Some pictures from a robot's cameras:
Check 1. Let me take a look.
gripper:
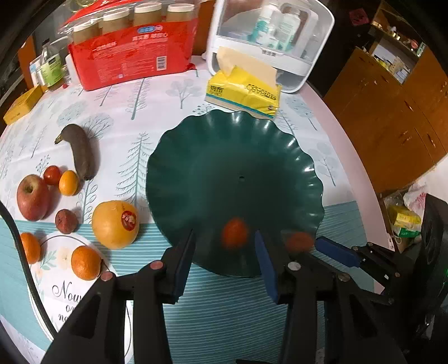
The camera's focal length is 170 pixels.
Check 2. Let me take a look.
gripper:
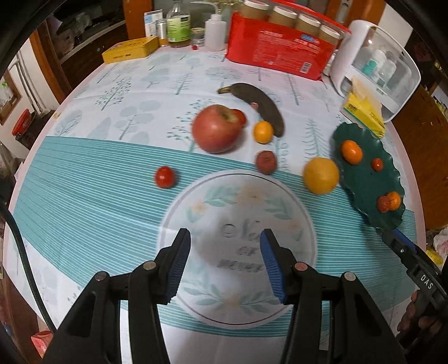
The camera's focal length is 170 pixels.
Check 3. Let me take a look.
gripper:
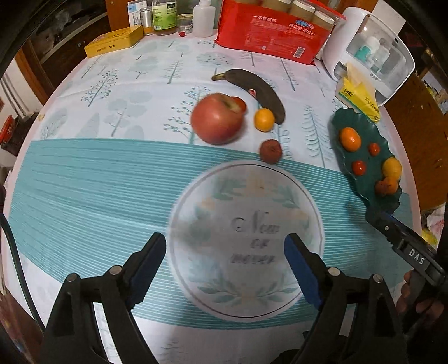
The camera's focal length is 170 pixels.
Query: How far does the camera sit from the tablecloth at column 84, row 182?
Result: about 7.3 inches
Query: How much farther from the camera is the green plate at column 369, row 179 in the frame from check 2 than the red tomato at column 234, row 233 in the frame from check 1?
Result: 2.0 inches
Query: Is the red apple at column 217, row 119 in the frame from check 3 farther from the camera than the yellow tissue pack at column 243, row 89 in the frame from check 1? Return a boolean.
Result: false
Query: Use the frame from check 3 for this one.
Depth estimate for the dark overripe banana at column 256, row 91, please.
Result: about 9.7 inches
